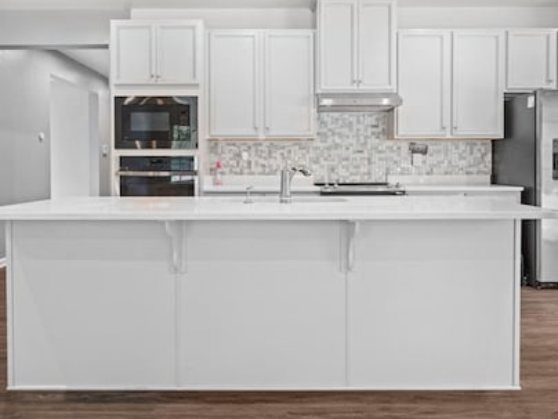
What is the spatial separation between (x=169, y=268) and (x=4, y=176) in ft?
13.4

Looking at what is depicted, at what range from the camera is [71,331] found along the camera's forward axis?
251 cm

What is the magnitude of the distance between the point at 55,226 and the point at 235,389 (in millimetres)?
1119

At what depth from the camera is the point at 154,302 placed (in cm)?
251

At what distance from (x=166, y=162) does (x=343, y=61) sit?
1858 millimetres

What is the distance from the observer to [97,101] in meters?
8.60

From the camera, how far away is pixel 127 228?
8.13 ft

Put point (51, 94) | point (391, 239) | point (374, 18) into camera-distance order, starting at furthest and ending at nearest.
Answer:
point (51, 94) → point (374, 18) → point (391, 239)

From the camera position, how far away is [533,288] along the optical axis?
4.90 m

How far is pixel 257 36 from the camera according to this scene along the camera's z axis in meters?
4.98

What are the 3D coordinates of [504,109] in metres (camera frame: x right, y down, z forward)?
(2.19, -0.97, 5.25)

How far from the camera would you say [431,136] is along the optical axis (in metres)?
5.19

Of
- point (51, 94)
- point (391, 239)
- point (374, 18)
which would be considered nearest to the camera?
point (391, 239)

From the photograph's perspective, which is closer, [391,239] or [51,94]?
[391,239]

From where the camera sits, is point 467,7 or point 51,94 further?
point 51,94

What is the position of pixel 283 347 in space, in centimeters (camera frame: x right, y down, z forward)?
(2, 64, 254)

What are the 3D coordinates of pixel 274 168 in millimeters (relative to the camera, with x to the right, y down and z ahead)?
(-50, -421, 5423)

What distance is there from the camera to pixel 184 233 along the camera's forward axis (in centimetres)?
248

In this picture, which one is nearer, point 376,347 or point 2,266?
point 376,347

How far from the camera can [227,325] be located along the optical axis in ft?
8.29

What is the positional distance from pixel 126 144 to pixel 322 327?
2949 mm

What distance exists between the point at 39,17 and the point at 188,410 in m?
4.59

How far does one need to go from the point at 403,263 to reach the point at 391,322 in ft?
0.92
